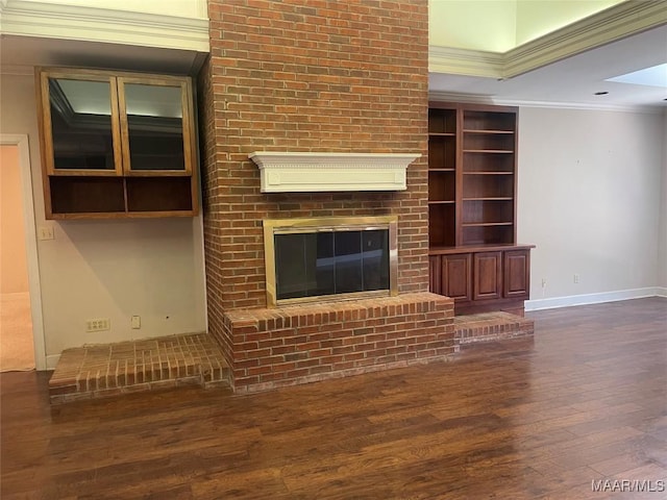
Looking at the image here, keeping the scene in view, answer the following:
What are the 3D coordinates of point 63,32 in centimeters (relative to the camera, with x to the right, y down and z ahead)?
(-181, -146, 321)

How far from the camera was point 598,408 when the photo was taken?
3.04m

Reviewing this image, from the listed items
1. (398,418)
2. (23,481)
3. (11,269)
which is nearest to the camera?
(23,481)

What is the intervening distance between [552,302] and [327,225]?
364cm

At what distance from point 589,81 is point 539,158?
1133 millimetres

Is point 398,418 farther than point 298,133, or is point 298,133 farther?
point 298,133

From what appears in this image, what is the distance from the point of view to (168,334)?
4.32 meters

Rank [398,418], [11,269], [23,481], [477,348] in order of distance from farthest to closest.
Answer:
[11,269] > [477,348] > [398,418] > [23,481]

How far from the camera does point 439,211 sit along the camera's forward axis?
5531mm

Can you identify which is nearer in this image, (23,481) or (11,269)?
(23,481)

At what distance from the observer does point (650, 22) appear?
332 cm

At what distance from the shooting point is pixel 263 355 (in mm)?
3506

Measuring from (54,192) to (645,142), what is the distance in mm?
6976

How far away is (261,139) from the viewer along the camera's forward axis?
3670mm

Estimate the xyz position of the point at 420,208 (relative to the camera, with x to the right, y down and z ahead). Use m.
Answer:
(0.76, -0.36, 4.20)

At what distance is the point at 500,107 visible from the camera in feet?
17.9

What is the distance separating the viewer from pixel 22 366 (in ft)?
13.2

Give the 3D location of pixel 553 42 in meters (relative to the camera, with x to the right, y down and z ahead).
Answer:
(1.86, -1.76, 4.06)

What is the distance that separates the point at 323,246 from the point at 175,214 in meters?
1.24

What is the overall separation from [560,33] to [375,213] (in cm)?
211

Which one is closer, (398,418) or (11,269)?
(398,418)

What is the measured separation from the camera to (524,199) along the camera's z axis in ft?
19.0

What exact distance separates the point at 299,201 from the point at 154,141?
1.22 meters
